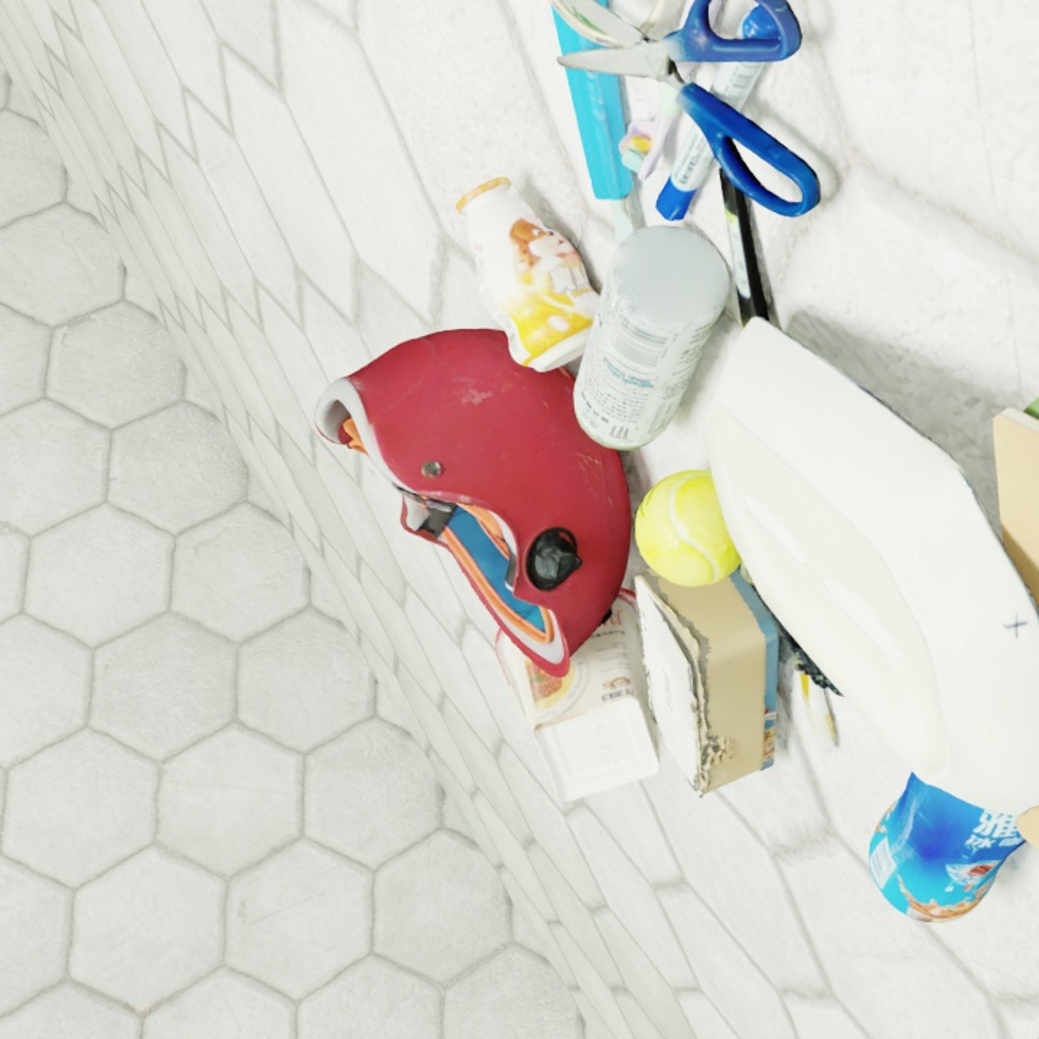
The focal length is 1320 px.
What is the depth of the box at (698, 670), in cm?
82.9
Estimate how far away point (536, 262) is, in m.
0.73
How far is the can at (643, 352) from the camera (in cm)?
68.5
